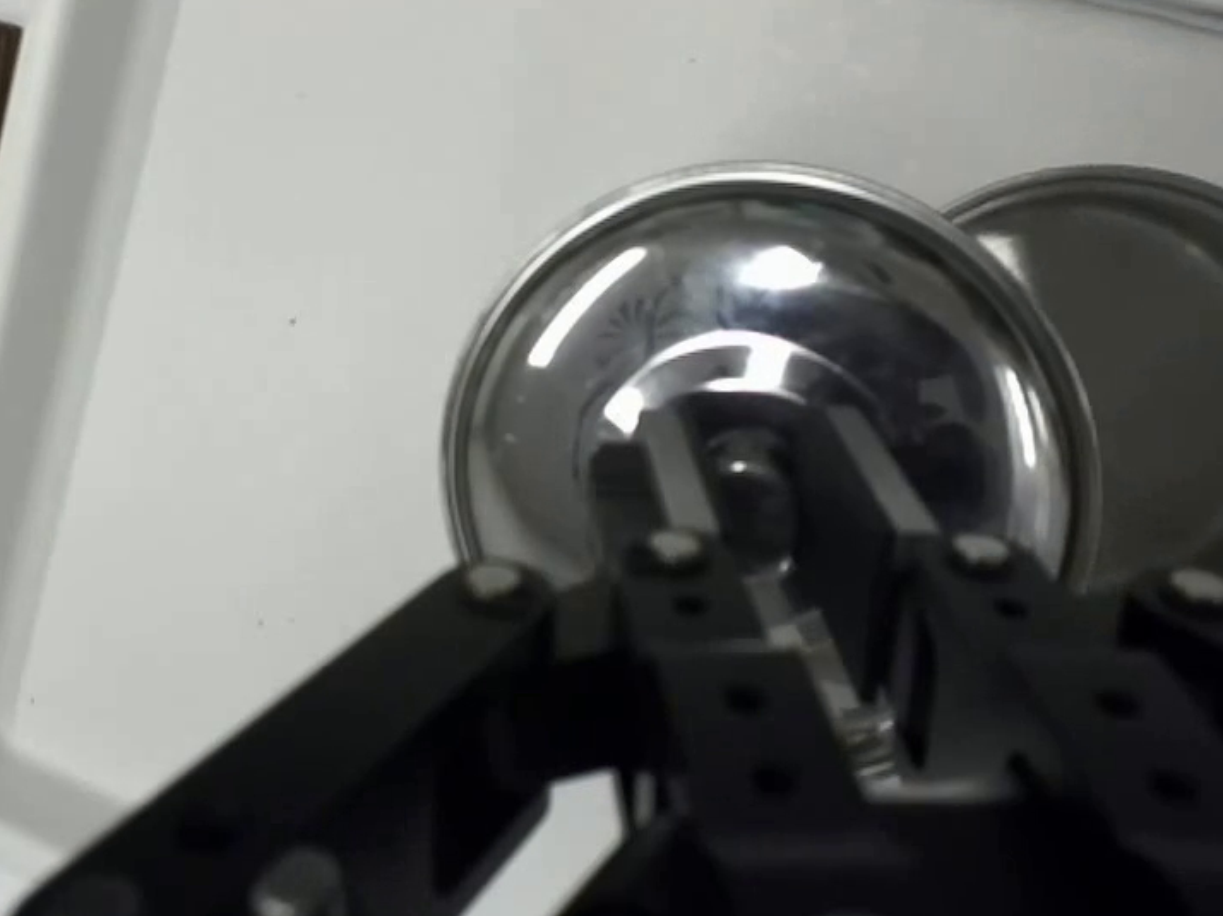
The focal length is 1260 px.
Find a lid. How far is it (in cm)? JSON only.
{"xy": [761, 279], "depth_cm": 18.0}
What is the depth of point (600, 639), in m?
0.12
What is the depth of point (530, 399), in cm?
19.0
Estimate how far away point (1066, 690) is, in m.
0.10
